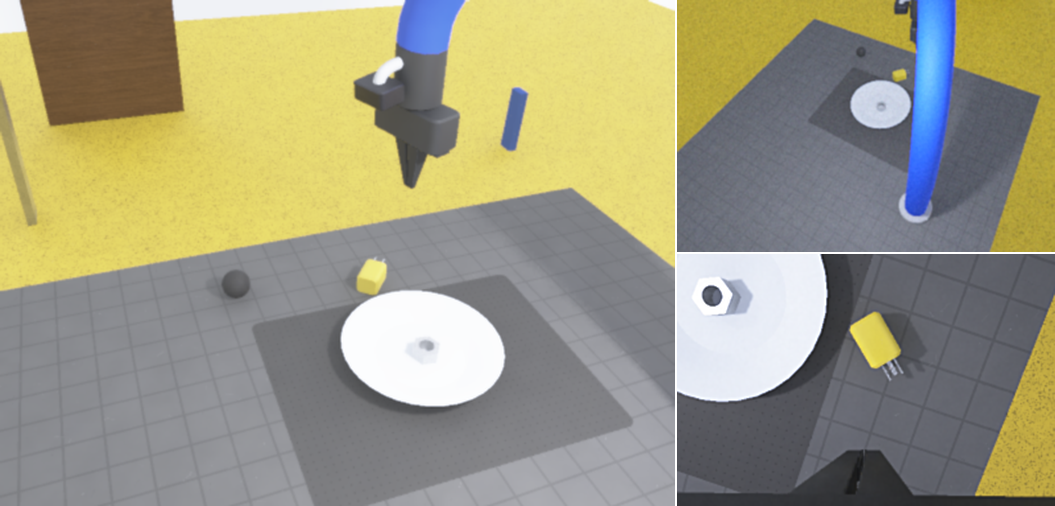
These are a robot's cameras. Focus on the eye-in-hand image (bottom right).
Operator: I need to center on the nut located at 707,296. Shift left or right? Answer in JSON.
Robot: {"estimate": "left"}
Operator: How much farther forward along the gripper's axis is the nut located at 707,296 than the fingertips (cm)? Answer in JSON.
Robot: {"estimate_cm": 13.3}
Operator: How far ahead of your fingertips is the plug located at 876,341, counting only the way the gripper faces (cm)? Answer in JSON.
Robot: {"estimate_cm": 11.5}
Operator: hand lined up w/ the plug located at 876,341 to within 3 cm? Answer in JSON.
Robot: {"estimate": false}
